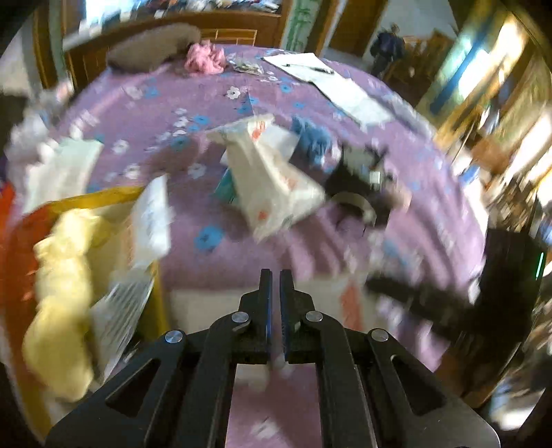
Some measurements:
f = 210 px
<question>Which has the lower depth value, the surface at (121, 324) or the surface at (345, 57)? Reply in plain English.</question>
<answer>That would be the surface at (121, 324).</answer>
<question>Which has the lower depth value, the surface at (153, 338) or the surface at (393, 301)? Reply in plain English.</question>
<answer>That would be the surface at (153, 338).</answer>
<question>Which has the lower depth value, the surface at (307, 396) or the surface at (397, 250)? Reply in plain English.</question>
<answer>That would be the surface at (307, 396).</answer>
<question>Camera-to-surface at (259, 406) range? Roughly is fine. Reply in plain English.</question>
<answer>About 12 centimeters from the camera.</answer>
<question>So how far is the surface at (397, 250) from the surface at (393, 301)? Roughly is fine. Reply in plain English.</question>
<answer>About 11 centimeters.</answer>
